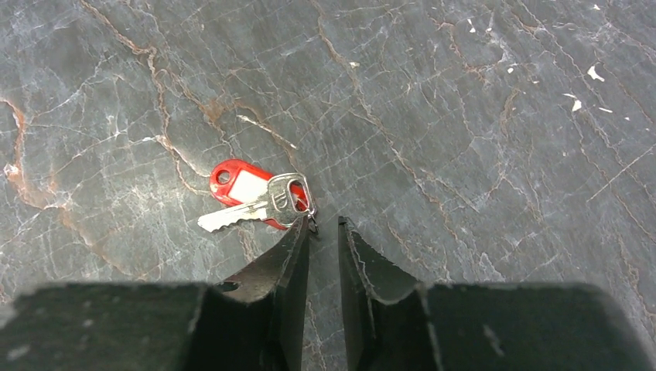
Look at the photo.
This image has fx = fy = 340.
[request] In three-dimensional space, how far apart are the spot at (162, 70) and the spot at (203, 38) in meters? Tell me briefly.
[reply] Going straight from the spot at (162, 70) to the spot at (203, 38) covers 0.027 m.
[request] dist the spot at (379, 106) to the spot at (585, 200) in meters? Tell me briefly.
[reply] Straight-line distance, the spot at (379, 106) to the spot at (585, 200): 0.120 m.
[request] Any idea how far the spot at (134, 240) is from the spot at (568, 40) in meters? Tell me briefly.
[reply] Going straight from the spot at (134, 240) to the spot at (568, 40) covers 0.259 m.
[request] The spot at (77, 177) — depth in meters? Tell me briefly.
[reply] Relative to the camera, the spot at (77, 177) sits at a depth of 0.152 m.
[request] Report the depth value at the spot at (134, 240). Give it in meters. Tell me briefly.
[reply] Measured from the camera, the spot at (134, 240) is 0.149 m away.
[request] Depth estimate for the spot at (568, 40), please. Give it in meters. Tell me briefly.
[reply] The camera sees the spot at (568, 40) at a depth of 0.195 m.
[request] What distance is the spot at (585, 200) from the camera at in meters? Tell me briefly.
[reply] The spot at (585, 200) appears at a camera distance of 0.175 m.
